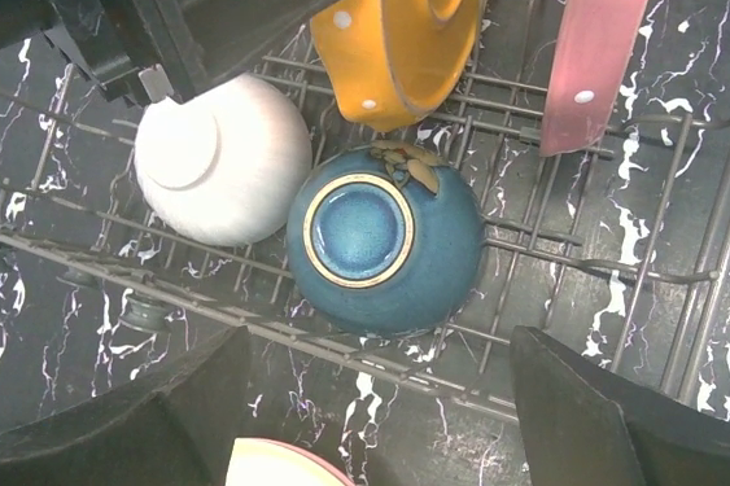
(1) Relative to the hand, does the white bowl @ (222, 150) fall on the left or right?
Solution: left
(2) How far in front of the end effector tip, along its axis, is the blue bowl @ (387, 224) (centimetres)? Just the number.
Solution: 12.1
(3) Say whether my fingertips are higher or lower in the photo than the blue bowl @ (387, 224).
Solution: lower
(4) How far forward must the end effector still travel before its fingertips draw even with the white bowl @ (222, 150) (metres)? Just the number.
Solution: 0.179
